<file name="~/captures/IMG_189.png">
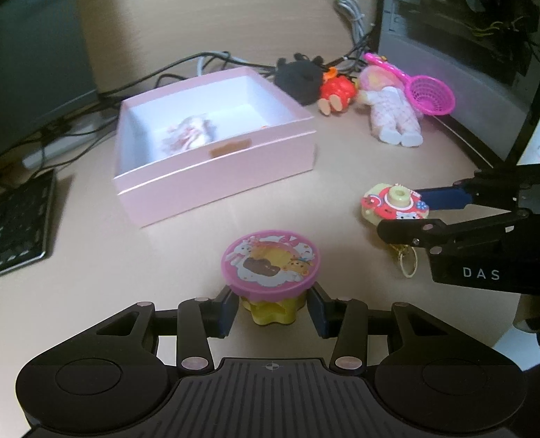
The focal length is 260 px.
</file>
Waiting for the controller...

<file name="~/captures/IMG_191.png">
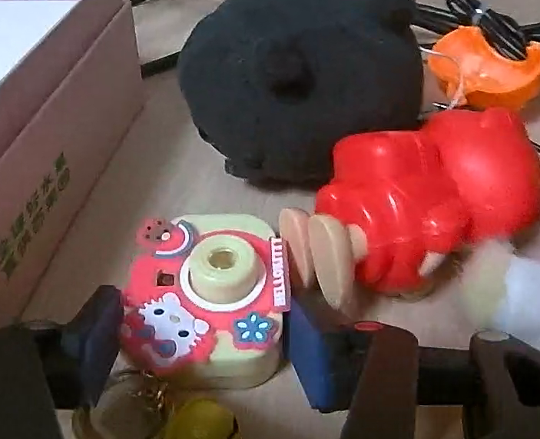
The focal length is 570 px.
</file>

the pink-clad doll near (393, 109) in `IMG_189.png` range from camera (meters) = 0.31
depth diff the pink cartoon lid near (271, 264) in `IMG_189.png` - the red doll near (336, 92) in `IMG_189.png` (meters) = -0.21
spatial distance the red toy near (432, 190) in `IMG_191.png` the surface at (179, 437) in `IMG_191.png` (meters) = 0.09
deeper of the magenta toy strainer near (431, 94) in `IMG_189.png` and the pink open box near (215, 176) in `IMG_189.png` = magenta toy strainer
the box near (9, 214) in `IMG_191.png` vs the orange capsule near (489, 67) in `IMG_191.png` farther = orange capsule
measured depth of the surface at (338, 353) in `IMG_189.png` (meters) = 0.07
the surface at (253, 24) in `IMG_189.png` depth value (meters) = 0.38
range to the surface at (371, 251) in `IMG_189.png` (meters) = 0.22
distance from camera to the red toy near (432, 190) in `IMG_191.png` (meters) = 0.15
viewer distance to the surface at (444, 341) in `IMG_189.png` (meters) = 0.06
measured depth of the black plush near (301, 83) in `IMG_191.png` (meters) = 0.17
